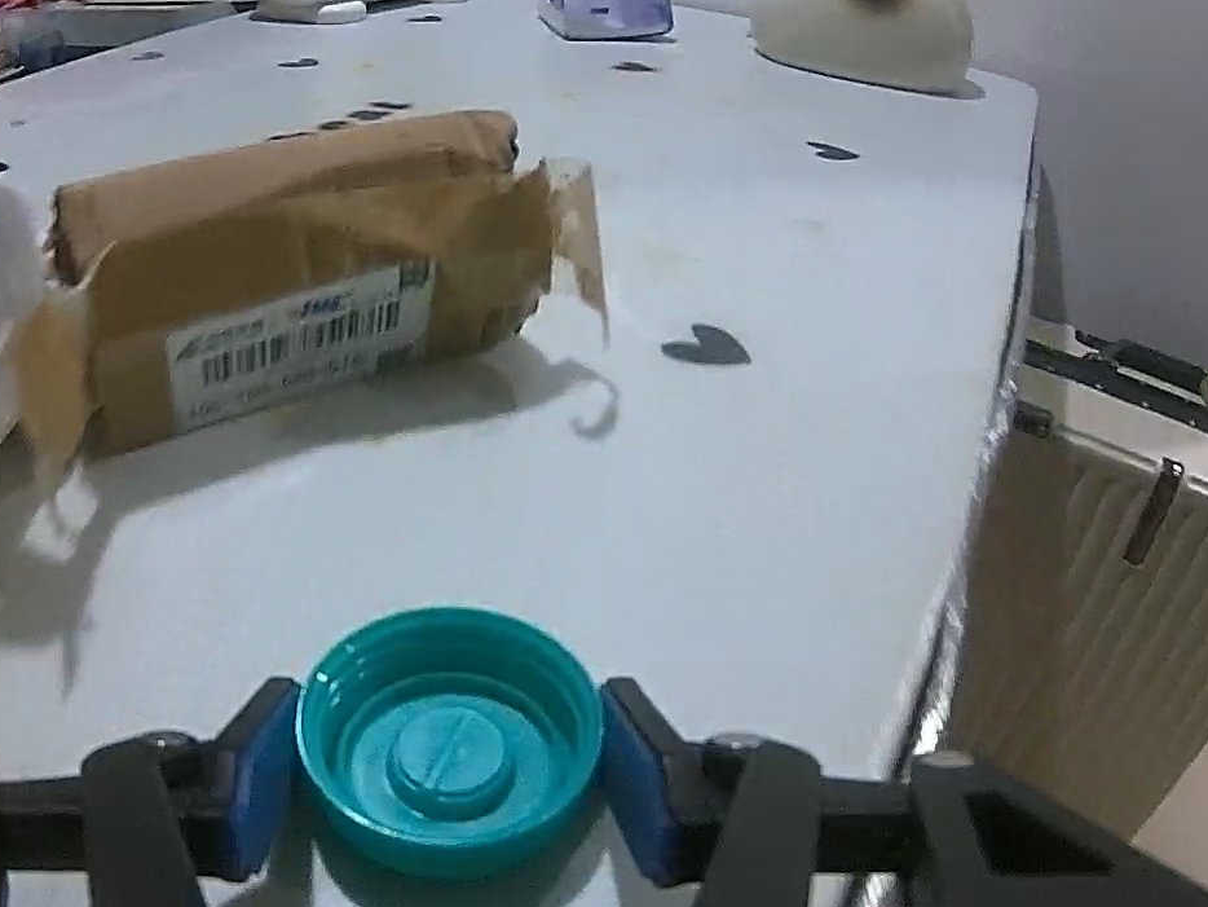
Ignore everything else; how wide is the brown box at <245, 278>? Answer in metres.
0.067 m.
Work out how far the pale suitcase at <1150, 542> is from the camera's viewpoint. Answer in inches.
24.7 in.
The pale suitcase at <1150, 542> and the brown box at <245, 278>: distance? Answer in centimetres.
73.2 cm.
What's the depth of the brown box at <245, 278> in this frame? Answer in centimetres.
22.8 cm.
